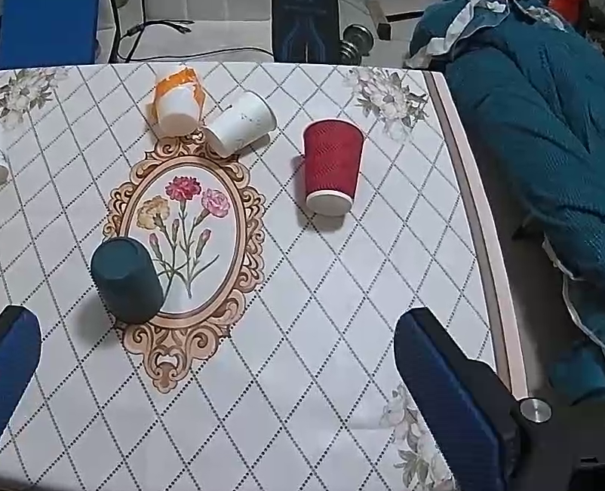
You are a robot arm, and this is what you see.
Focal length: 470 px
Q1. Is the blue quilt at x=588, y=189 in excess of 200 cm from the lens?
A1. no

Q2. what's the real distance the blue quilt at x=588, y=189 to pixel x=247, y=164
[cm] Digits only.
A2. 103

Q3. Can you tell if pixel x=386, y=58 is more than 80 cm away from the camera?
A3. yes

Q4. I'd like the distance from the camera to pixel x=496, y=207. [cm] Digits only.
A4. 154

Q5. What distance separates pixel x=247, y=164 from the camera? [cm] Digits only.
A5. 66

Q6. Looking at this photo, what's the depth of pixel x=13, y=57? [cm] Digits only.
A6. 101

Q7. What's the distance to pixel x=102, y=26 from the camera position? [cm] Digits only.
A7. 117

